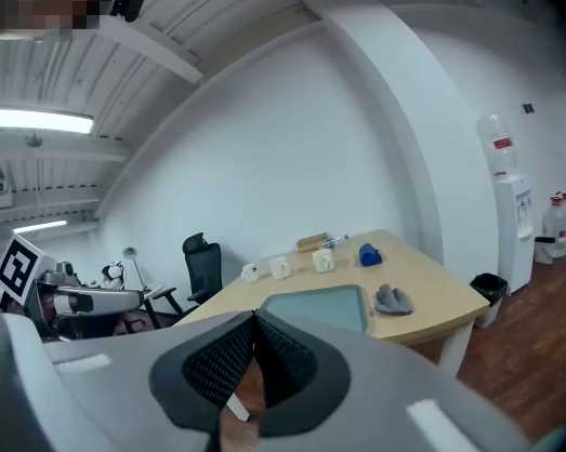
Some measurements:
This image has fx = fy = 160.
> hey which is further back, the tray at <314, 306> or pixel <145, 96>
Pixel <145, 96> is farther.
> Pixel <311, 134> is less than 240 centimetres from camera, true? True or false?
True
> Is pixel <313, 241> more remote from the camera than pixel <232, 218>? True or false?
False
> Pixel <145, 96> and the tray at <314, 306>: distance? A rough figure will do.
About 260 centimetres, straight-line.
> What distance is pixel <149, 176> from the camera at? A rough figure will do.
Roughly 172 centimetres from the viewpoint.
